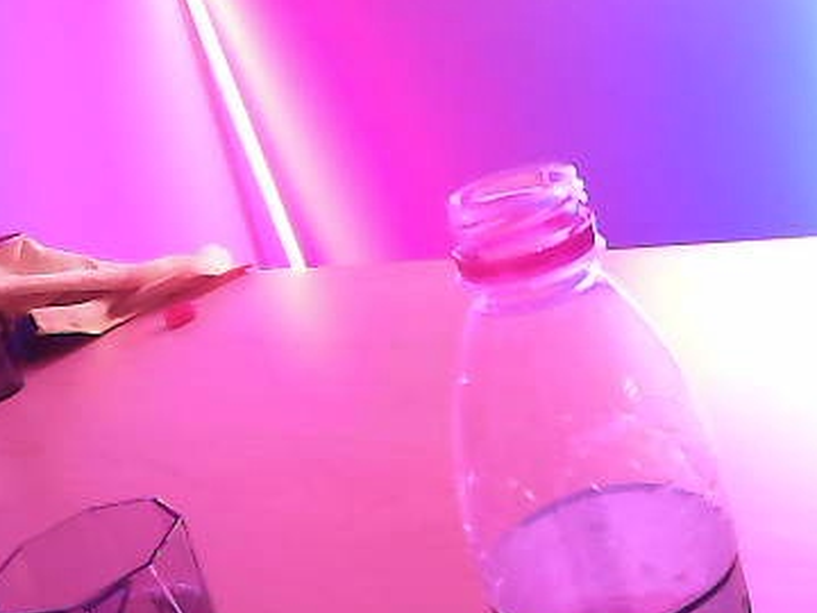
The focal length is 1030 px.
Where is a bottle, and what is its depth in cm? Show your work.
Location: (595, 511)
Edge pixels: (488, 595), (730, 528)
Span in the image = √((730 - 488)² + (595 - 528)²) = 251 px
True span ≈ 6.0 cm
Distance = focal length · true span / span in the image = 1030 · 6.0 / 251 = 24.6 cm
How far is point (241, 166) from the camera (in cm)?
261.5
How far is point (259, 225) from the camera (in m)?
2.672
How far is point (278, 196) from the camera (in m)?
2.647
